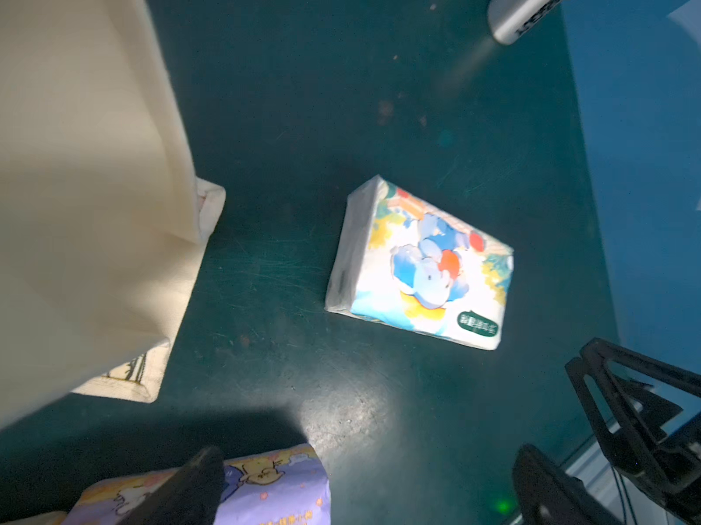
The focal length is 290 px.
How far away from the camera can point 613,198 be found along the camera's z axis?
1.209ft

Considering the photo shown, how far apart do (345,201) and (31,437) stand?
0.238 metres

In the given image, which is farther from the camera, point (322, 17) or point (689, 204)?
point (689, 204)

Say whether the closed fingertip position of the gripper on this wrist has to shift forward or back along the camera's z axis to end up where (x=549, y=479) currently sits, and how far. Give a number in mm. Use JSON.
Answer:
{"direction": "back", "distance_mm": 24}

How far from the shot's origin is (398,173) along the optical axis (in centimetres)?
27.0

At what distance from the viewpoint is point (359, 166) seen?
25.6 centimetres

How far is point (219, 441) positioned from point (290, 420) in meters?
0.049

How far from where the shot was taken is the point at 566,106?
1.192 ft

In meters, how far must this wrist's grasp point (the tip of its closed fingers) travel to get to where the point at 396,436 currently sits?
0.196

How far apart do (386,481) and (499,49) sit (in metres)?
0.431

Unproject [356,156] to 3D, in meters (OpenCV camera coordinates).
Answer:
(0.006, -0.084, 0.255)

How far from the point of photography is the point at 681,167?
0.314 metres

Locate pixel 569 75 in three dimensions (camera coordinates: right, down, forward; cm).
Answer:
(28.2, -22.5, 36.6)

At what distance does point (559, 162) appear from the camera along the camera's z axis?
1.167 ft

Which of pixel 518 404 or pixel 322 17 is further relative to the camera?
pixel 518 404

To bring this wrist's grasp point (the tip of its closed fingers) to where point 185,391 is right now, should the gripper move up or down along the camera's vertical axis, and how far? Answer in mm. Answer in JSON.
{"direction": "down", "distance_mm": 28}

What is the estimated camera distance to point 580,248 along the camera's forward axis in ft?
1.207

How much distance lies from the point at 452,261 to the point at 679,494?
0.554 ft

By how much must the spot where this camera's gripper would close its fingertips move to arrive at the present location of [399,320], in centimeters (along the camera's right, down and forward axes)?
(2.8, -1.6, 10.8)

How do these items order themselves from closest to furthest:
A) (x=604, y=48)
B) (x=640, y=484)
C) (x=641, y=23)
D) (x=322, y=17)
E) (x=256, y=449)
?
(x=640, y=484), (x=256, y=449), (x=322, y=17), (x=641, y=23), (x=604, y=48)

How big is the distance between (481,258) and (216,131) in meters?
0.214

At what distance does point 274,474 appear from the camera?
0.184 metres

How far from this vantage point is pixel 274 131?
231mm

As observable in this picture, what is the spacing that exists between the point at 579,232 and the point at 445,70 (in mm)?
261

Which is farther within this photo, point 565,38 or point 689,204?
point 565,38

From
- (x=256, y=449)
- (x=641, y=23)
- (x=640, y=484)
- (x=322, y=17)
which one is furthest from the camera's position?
(x=641, y=23)

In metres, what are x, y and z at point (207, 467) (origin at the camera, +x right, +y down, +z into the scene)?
(-0.040, 0.055, 0.085)
